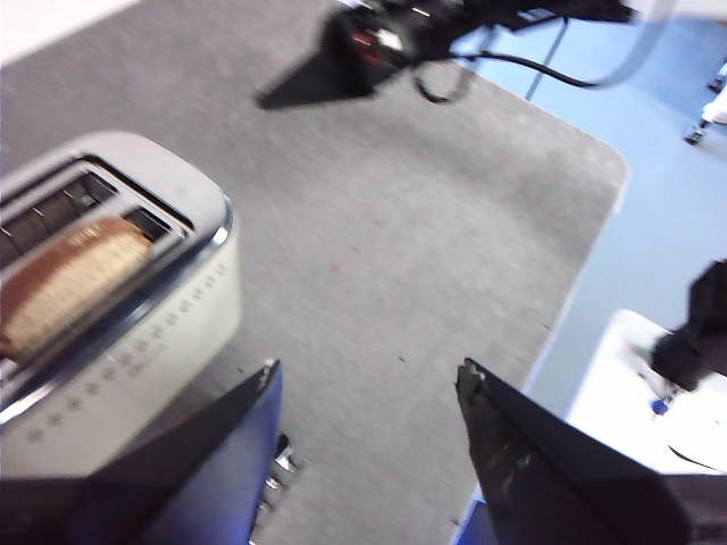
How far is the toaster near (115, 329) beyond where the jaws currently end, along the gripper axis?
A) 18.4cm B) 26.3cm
A) 18.4cm
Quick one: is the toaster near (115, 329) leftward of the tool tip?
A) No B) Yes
B) Yes
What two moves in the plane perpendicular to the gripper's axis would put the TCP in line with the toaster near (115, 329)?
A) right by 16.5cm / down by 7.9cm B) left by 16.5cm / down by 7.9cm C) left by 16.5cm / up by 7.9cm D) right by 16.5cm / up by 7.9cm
B) left by 16.5cm / down by 7.9cm
